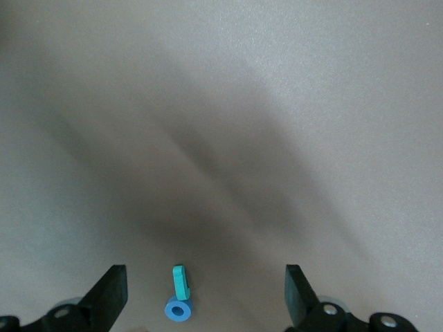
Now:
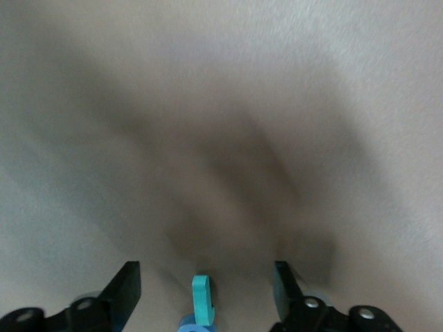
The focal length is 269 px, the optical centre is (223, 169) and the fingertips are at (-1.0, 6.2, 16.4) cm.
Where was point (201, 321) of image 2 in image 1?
[180, 297]
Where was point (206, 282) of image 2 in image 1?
[182, 270]
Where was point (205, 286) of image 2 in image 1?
[181, 272]
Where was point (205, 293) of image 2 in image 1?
[182, 277]
